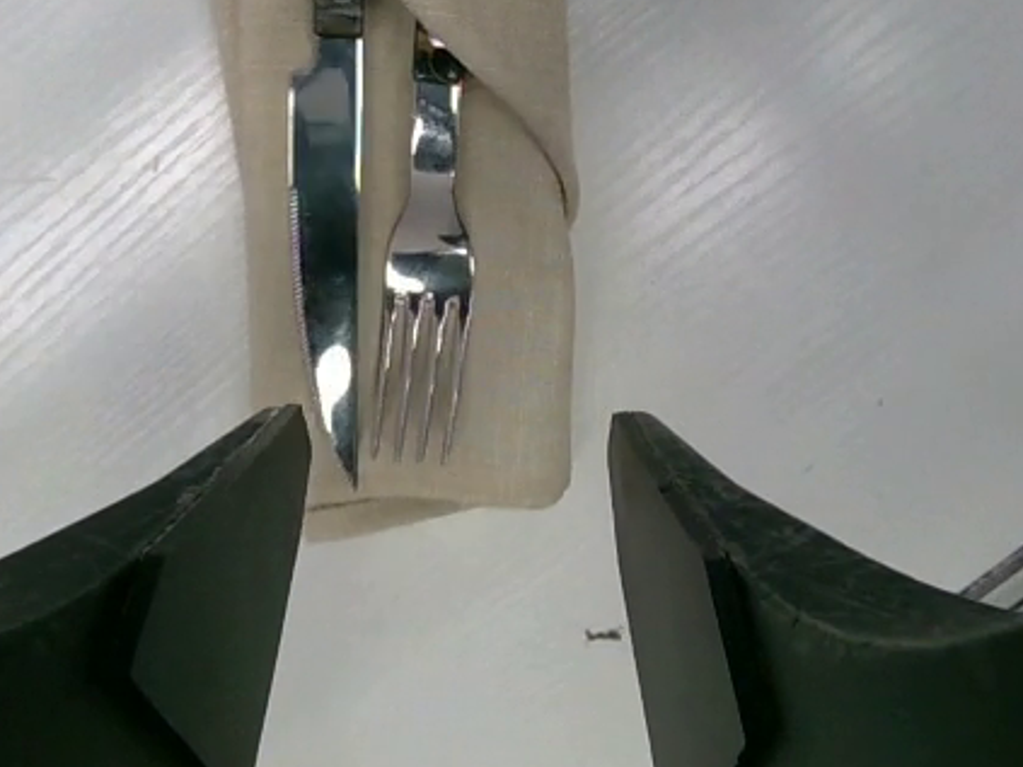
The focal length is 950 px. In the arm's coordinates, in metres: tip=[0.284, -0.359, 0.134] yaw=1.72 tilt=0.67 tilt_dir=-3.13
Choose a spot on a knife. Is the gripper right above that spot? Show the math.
Knife: pixel (322, 238)
Going straight down, the gripper lands at: (427, 296)
Offset right in the image ≈ -0.027 m
Offset up in the image ≈ 0.015 m
Image right, in the arm's axes = (cos(yaw), sin(yaw)) = (cos(1.72), sin(1.72)) = (-0.149, 0.989)
Image up, in the arm's axes = (-sin(yaw), cos(yaw)) = (-0.989, -0.149)
Move = offset right * image right + offset up * image up = -0.027 * (-0.149, 0.989) + 0.015 * (-0.989, -0.149) = (-0.011, -0.029) m
Target = tip + move = (0.284, -0.359) + (-0.011, -0.029) = (0.273, -0.388) m
Distance to move = sqrt((-0.011)^2 + (-0.029)^2) = 0.031 m
Lined up (within 0.02 m)? 0.031 >= 0.02, so no
